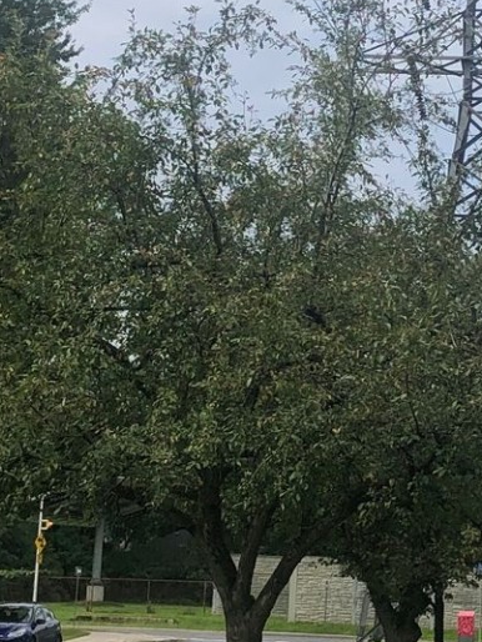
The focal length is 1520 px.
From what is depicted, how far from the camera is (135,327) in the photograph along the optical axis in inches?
461

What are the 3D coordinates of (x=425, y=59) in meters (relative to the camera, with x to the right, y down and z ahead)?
(1.58, -2.25, 13.00)

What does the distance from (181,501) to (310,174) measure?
2.87 m

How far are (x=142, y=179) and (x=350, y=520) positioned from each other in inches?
128

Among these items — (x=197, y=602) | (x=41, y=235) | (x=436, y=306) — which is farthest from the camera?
(x=197, y=602)

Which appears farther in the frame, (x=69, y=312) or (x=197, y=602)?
(x=197, y=602)

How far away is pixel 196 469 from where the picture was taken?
1147 centimetres

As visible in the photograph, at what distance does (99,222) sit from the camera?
39.1ft

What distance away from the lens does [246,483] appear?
1124 centimetres

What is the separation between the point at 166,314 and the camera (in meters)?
11.3

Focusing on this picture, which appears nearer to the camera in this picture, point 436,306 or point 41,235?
point 436,306

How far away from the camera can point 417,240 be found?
1136 cm

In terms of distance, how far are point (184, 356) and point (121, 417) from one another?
27.2 inches

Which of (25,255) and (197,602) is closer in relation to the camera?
(25,255)

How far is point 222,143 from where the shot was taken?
12090 mm

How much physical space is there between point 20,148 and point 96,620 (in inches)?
1690

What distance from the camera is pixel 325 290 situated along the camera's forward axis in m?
11.1

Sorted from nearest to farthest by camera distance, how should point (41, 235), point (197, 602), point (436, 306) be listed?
point (436, 306) → point (41, 235) → point (197, 602)

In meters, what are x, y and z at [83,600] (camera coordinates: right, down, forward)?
(-6.79, 12.03, 66.79)

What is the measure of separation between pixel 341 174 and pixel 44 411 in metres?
2.92

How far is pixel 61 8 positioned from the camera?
3168 cm

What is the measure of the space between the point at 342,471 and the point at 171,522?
11.3 ft

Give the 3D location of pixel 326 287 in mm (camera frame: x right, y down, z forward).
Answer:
(625, -242, 11129)
